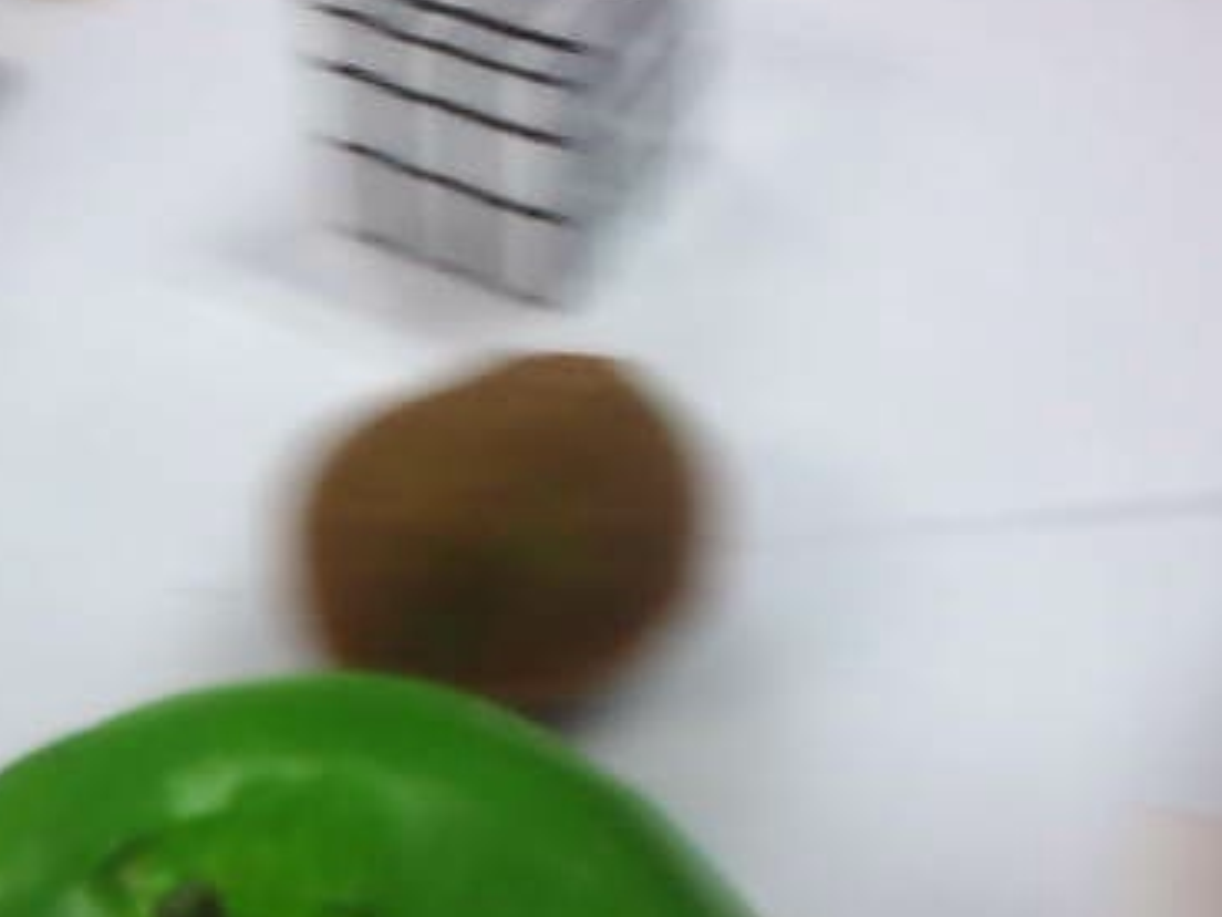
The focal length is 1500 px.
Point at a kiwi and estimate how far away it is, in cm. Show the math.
Position in the image: (503, 523)
Edge pixels: (307, 531), (692, 531)
Apparent size = 692 − 307 = 385 px
Physical size ≈ 6.0 cm
Depth = focal length × physical size / apparent size = 1500 × 6.0 / 385 = 23.4 cm
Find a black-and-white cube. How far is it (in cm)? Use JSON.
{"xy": [503, 64], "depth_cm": 27.0}
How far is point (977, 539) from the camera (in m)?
0.271
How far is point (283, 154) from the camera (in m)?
0.346
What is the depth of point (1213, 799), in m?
0.240
